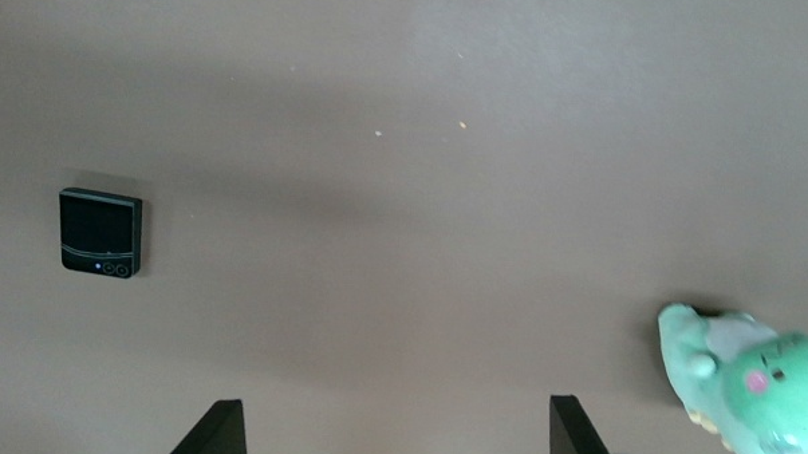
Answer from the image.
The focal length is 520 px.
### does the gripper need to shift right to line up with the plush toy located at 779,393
Yes.

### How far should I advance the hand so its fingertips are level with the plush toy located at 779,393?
22.4 centimeters.

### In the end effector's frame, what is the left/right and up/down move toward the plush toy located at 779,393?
28.4 centimeters right, then 10.4 centimeters down.

